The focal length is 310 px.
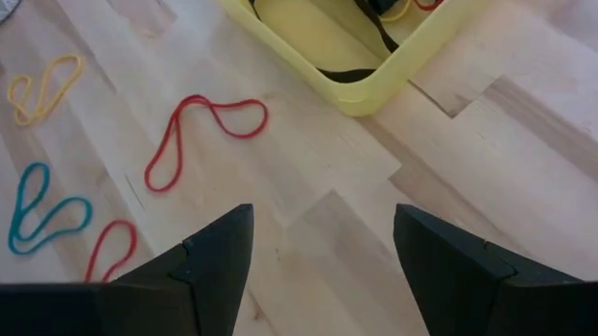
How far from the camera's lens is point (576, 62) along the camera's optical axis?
0.619ft

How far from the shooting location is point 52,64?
1.039 ft

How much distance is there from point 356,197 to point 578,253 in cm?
12.2

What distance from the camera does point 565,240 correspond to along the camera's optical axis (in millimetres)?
169

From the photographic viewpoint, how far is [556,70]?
191 millimetres

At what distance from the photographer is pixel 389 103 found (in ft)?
0.70

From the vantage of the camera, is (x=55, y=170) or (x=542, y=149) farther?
(x=55, y=170)

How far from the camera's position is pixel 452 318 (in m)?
0.07

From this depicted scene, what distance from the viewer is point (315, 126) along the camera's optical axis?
224 millimetres

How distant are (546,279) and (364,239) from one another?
14.1 centimetres

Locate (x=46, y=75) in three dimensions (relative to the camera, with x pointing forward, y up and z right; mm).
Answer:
(315, 94, -257)

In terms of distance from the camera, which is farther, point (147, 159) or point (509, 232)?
point (147, 159)

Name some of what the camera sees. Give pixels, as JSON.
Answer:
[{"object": "red band", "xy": [195, 98]}]

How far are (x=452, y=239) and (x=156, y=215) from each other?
0.22 m

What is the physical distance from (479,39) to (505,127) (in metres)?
0.06

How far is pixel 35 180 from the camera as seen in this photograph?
284mm

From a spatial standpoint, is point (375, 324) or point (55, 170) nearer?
point (375, 324)

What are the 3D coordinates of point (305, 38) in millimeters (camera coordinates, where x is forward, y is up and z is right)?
(244, 101, 5)
